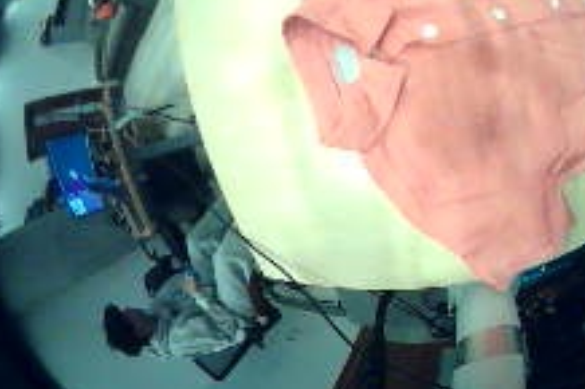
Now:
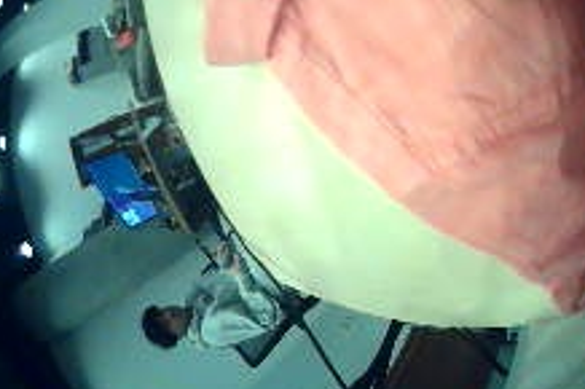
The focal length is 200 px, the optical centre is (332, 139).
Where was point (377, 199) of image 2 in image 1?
[397, 223]
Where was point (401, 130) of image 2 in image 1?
[415, 198]
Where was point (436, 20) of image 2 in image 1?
[438, 166]
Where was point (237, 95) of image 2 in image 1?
[320, 158]
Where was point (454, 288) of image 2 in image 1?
[424, 268]
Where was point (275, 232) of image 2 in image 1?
[307, 243]
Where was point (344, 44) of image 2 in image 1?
[403, 163]
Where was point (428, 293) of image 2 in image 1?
[410, 273]
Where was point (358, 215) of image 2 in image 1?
[384, 231]
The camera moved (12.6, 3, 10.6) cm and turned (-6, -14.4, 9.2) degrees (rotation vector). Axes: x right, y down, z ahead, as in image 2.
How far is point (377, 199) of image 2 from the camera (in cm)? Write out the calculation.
Match in image 1: (397, 223)
Lens distortion: too large to triangulate
Depth by eye ~ 10.5 cm
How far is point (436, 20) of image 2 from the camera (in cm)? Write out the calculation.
Match in image 1: (438, 166)
Lens distortion: too large to triangulate
Depth by eye ~ 6.1 cm
